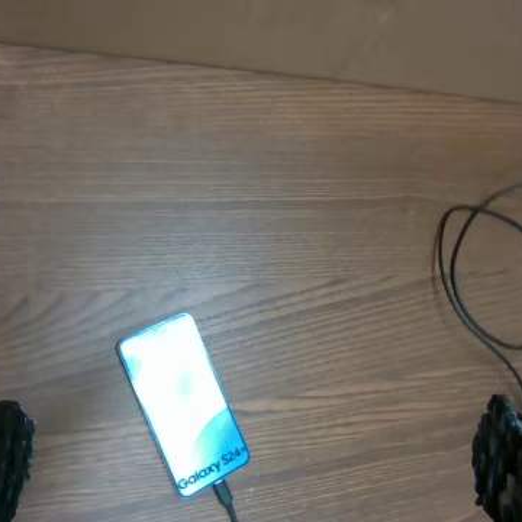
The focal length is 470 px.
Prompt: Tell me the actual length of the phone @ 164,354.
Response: roughly 160 mm

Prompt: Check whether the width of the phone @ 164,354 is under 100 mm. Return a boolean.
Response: true

